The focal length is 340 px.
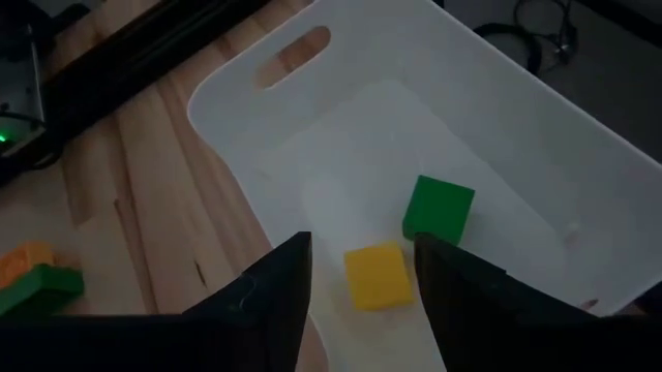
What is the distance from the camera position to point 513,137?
17.1 cm

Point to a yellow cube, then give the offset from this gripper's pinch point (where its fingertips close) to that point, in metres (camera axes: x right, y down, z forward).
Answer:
(377, 274), offset (0.012, 0.025, 0.061)

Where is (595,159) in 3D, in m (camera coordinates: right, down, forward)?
(0.104, -0.011, 0.132)

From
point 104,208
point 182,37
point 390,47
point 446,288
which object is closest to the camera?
point 446,288

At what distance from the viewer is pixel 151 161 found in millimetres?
298

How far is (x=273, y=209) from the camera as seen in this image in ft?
0.79

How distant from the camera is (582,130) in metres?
0.13

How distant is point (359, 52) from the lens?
22.6cm

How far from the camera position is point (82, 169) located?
0.32 m

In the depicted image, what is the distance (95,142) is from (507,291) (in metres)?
0.39

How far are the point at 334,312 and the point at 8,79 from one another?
422 millimetres

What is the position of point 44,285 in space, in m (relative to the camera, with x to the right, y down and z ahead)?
(-0.200, 0.068, 0.230)

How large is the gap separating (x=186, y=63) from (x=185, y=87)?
0.105ft

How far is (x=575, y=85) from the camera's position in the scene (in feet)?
3.29

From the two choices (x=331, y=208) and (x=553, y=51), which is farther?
(x=553, y=51)

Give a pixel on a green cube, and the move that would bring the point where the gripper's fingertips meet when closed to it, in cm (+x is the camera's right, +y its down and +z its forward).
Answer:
[438,210], offset (4.3, -0.7, 6.4)

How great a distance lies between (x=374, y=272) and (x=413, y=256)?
3.9cm

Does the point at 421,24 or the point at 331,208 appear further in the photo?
the point at 331,208

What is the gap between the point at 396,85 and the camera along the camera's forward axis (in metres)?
0.25
